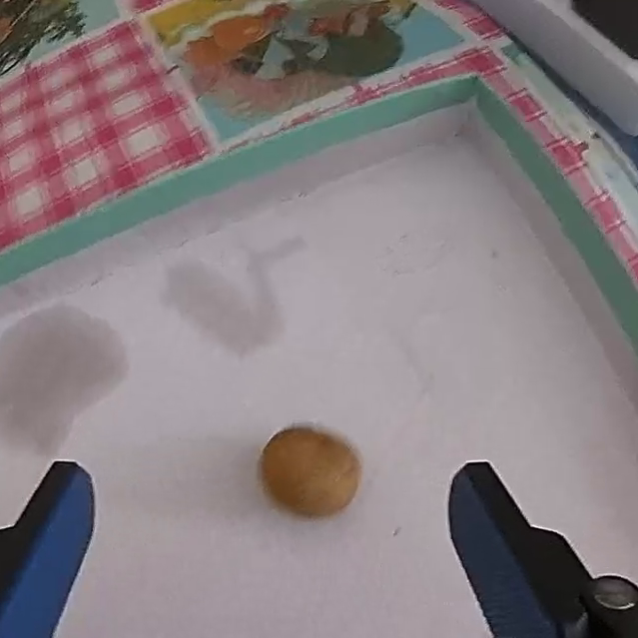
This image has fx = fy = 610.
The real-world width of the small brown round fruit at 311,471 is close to 2.7cm.
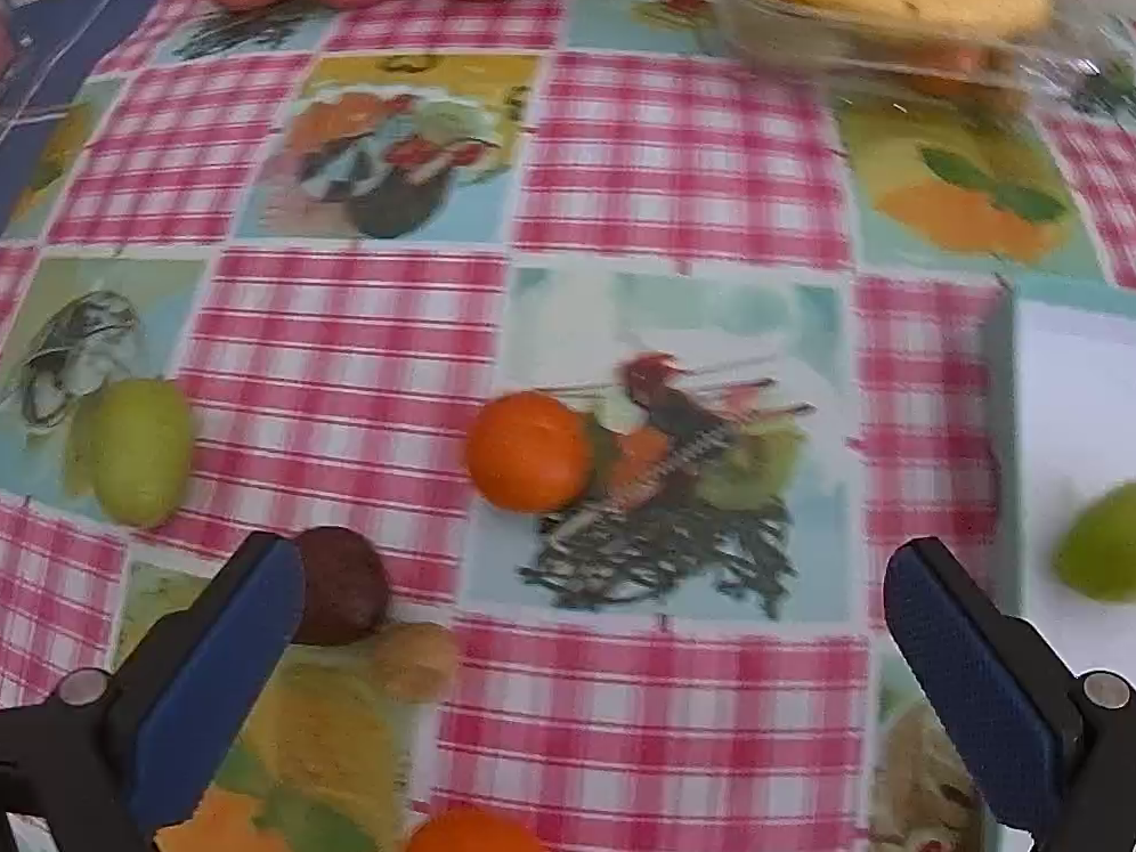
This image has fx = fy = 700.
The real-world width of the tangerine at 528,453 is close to 3.5cm.
